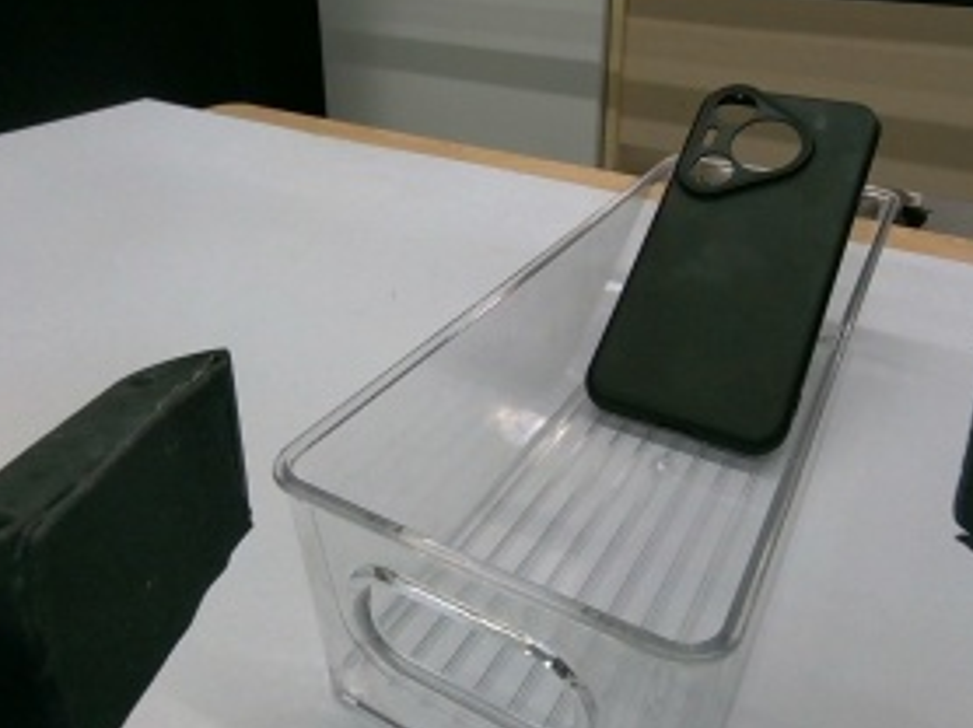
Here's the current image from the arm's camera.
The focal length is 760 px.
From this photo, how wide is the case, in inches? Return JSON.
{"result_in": 3.0}
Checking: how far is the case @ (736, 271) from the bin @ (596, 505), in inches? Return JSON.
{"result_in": 4.4}
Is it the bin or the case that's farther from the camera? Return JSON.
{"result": "case"}
